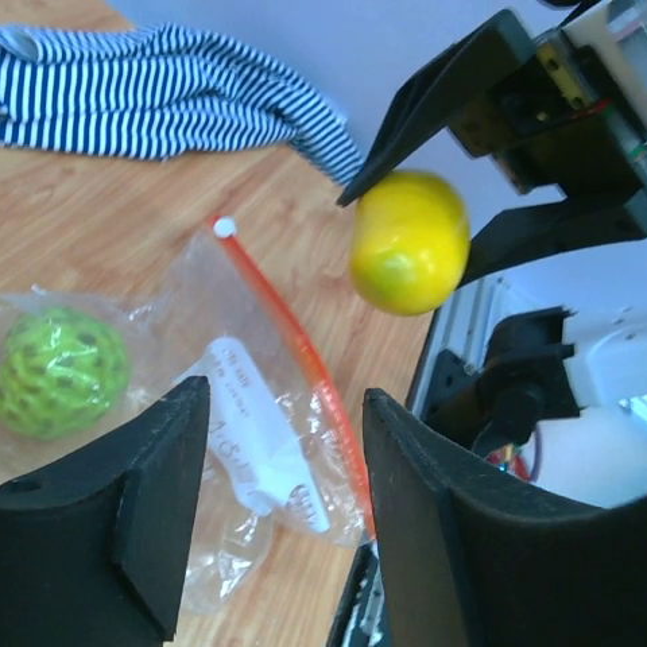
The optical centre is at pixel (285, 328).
In the camera frame (x right, y up, z forward), what are the coordinates of the white label if the origin is placed at the point where the gripper's fingertips meet? Use cm. -> (-1.8, -4.4, 15.2)
What would the coordinates of the green ball be in the camera's reference frame (x right, y up, z forward), in cm? -> (-11.8, -2.4, 27.9)
